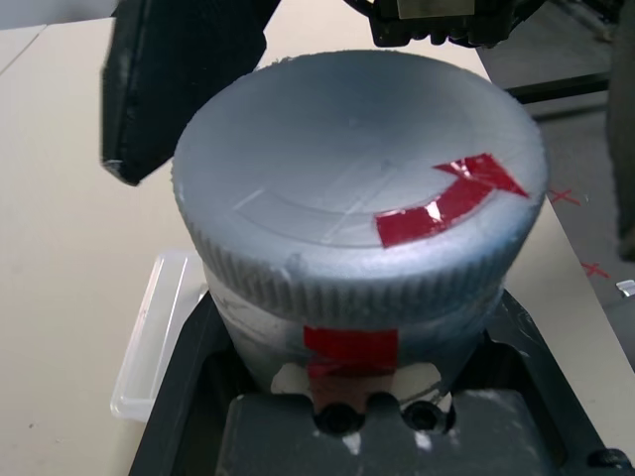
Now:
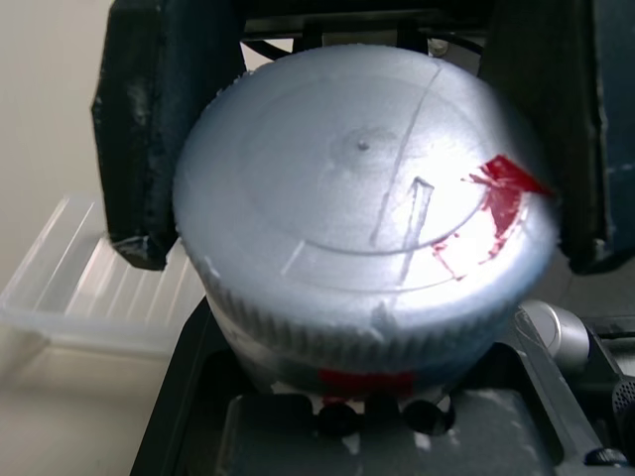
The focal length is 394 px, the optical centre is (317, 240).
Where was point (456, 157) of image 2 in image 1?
moved
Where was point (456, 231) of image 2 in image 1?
moved
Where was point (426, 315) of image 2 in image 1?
moved
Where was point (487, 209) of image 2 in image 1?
moved
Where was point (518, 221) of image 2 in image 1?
moved
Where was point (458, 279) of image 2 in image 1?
moved
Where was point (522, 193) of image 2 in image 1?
moved
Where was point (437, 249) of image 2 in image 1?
moved
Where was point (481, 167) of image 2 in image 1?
moved
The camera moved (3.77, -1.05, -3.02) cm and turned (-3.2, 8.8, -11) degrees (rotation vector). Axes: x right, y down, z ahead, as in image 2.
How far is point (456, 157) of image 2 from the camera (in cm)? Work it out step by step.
In image 1: it moved, so can't triangulate
Depth ~ 6.0 cm
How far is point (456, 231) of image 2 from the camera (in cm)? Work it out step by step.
In image 1: it moved, so can't triangulate
Depth ~ 5.3 cm
